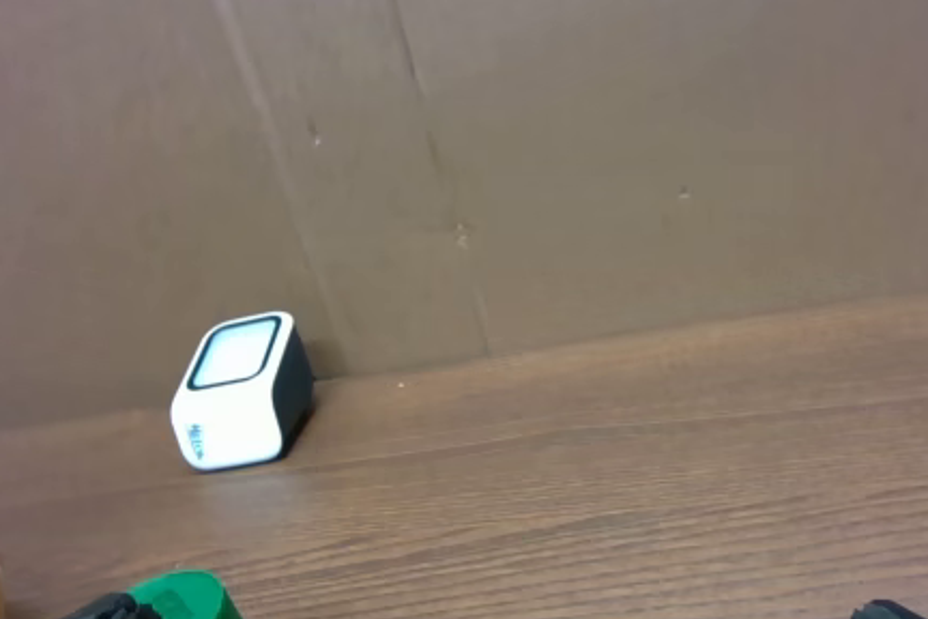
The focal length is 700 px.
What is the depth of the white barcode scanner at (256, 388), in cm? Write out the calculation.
Physical span ≈ 11.8 cm
Edge pixels: (173, 405), (312, 378)
Apparent span = √((312 - 173)² + (405 - 378)²) = 142 px
Depth = focal length × physical span / apparent span = 700 × 11.8 / 142 = 58.2 cm
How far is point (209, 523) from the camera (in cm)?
50.6
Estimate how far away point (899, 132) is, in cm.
51.9
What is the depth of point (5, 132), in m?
0.643
